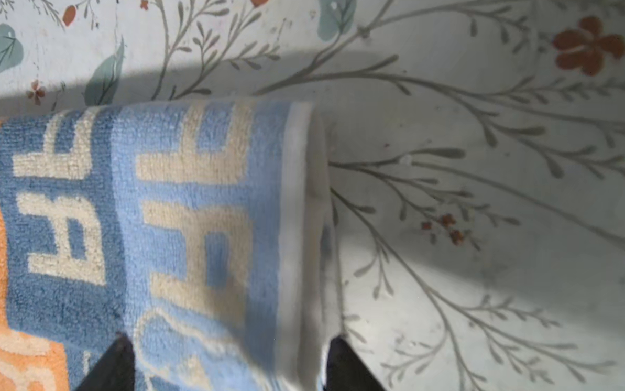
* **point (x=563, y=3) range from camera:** 0.11 m
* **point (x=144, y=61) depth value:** 0.12 m
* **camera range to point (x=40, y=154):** 0.11 m
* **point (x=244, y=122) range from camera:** 0.10 m
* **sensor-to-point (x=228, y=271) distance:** 0.11 m
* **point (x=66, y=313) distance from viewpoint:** 0.13 m
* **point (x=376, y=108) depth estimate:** 0.12 m
